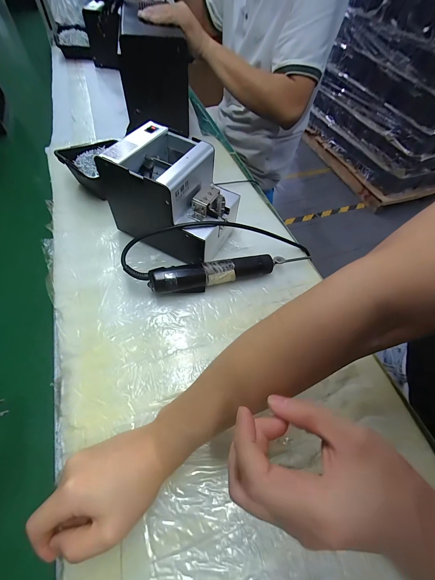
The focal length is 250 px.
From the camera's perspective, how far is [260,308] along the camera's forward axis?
39.4 centimetres

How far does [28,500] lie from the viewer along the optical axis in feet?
3.038

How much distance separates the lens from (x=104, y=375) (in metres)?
0.318

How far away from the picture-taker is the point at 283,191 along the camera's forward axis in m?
1.715

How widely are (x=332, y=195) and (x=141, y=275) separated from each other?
6.010 ft

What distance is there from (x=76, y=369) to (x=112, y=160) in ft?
0.926

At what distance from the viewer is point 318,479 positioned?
0.138 meters

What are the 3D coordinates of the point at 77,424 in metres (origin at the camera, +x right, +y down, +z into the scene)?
(-0.162, 0.157, 0.288)

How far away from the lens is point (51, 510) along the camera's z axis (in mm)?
199

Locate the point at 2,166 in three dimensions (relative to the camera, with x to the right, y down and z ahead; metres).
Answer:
(-0.631, -0.362, 0.726)

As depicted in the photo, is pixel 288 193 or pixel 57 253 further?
pixel 288 193

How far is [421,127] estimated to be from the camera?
133.7cm

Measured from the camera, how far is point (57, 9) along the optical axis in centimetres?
105.8

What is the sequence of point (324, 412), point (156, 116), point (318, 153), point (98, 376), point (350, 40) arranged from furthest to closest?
point (318, 153) → point (350, 40) → point (156, 116) → point (98, 376) → point (324, 412)

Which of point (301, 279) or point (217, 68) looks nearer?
point (301, 279)

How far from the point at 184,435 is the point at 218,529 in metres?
0.120

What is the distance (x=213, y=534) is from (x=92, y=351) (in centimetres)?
24.7

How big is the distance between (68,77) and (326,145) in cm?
181.0

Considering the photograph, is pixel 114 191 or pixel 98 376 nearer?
pixel 98 376

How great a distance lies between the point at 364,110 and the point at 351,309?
6.374 feet

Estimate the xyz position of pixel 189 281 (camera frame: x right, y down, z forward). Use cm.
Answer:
(-4.3, -1.3, 37.9)

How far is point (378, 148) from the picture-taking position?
1.604 m

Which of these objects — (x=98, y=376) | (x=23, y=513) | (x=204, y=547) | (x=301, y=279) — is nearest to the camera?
(x=204, y=547)
